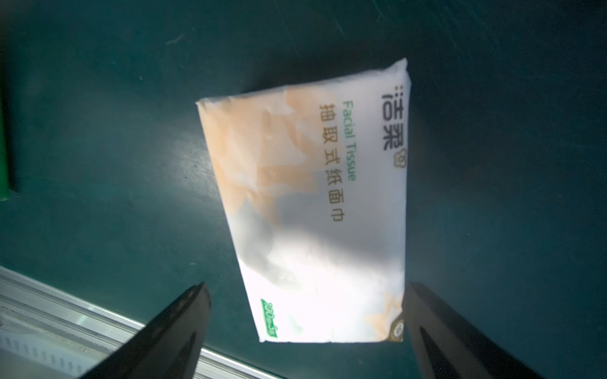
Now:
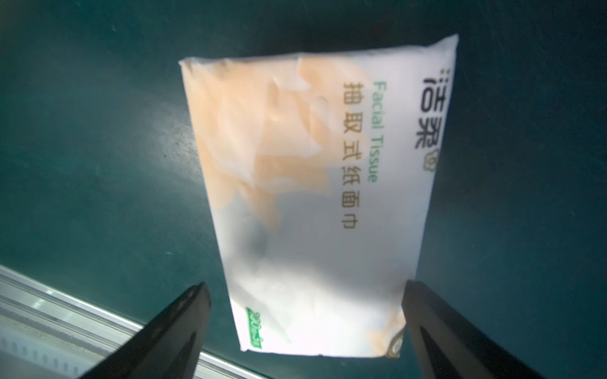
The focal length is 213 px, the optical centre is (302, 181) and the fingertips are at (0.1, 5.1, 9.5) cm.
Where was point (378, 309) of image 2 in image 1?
[375, 293]
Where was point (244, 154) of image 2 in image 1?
[248, 168]
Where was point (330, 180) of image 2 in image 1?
[317, 182]
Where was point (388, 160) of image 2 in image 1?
[362, 162]
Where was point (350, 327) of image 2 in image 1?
[352, 312]
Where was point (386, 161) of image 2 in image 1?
[361, 162]
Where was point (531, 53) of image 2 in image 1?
[492, 57]
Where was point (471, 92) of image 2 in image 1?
[444, 96]
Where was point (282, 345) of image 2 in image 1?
[294, 334]
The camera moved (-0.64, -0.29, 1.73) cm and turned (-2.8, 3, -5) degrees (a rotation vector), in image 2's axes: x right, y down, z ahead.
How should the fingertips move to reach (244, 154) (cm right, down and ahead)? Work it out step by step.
In image 1: (248, 168)
Lens distortion: small
With the camera's turn undone = (248, 168) rotated by (2.8, -3, 5) degrees = (238, 152)
Shift in x = 238 - 244 = -6 px, too small to triangulate
Estimated depth: about 7.6 cm
Right of the camera = (x - centre x) * depth / focal length = (244 - 302) * 7.6 / 213 = -2.1 cm
Down from the camera = (y - centre y) * depth / focal length = (154 - 181) * 7.6 / 213 = -1.0 cm
From the fingertips = (right, down, depth) - fingertips = (-2.1, -1.0, 7.6) - (0.1, 5.1, 9.5) = (-2.2, -6.1, -1.9) cm
Between the fingers? no
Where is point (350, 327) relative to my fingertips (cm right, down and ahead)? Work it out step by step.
In image 1: (352, 312)
Lens distortion: small
With the camera's turn undone = (352, 312) rotated by (2.8, -3, 5) degrees = (328, 300)
Shift in y = 300 - 327 = -27 px
Pixels from centre = 300 - 181 = 119 px
Depth = (focal length * move down - pixels from centre * move ahead) / shift = (213 * (-0.29) - 119 * 1.73) / (-27) = (-61.77 - 205.87) / (-27) = -267.64 / (-27) = 9.9 cm
Right of the camera: about 2.2 cm
Down from the camera: about 6.4 cm
From the fingertips = (right, down, depth) - fingertips = (2.2, 6.4, 9.9) - (0.1, 5.1, 9.5) = (2.1, 1.3, 0.4) cm
Between the fingers? maybe
